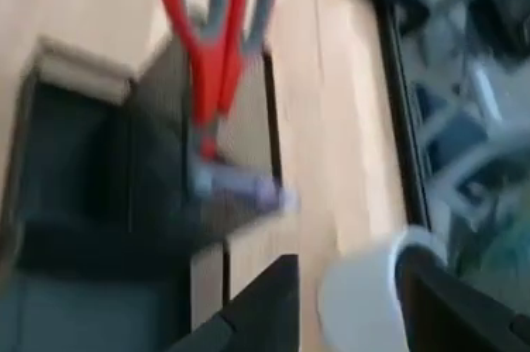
From the camera's perspective, should a hand pushing the red-handled scissors sideways toward the gripper start on its right or left side?
Left.

In a sideways sweep starting at the far right edge of the camera view, does the gripper line up with the red-handled scissors before or after its current spot?
After.

